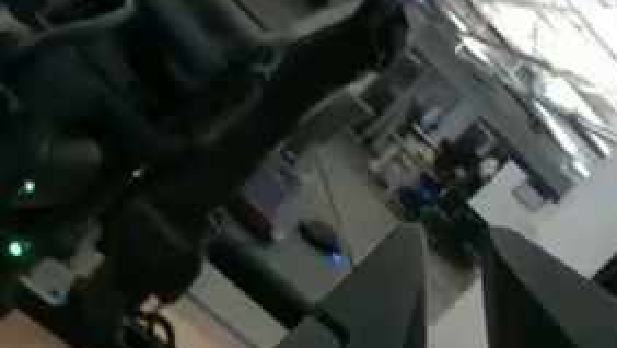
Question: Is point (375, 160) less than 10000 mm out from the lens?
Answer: yes

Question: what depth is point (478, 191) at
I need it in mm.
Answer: roughly 4746 mm

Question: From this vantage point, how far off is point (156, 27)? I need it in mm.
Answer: roughly 316 mm

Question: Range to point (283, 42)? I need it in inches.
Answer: roughly 13.2 in

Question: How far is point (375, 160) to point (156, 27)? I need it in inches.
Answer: roughly 181.5 in

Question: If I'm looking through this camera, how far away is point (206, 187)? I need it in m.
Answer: roughly 0.633 m

